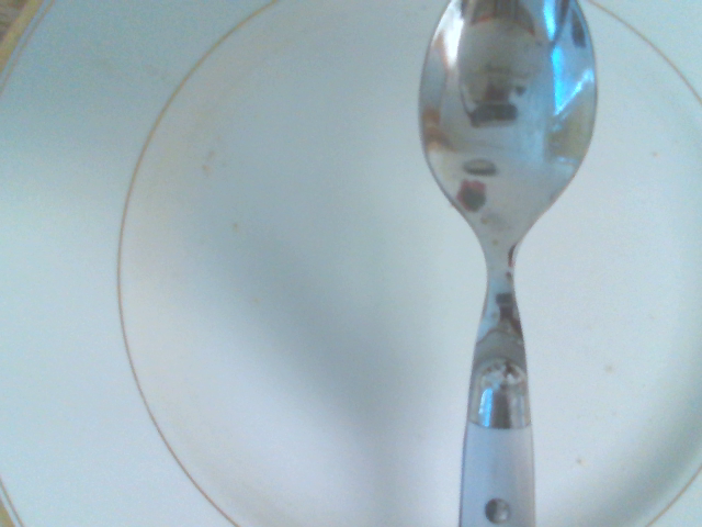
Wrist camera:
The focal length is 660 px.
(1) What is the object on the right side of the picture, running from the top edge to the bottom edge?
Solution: It is a spoon.
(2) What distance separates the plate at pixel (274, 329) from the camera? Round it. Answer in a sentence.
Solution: The photo places the plate at pixel (274, 329) at a depth of 0.19 meters.
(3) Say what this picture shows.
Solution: The picture shows a close view of a metal spoon with a light handle resting on a white plate.
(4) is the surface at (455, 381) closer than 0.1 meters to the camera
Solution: no
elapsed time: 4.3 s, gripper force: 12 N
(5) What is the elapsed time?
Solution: The elapsed time is 4.3 s.
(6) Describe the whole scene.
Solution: A shiny metal spoon with a pale handle lies on a white plate that has a thin gold-brown ring. A few small crumbs or specks are scattered on the plate, and a soft shadow falls across it. The image is somewhat blurry and washed out.
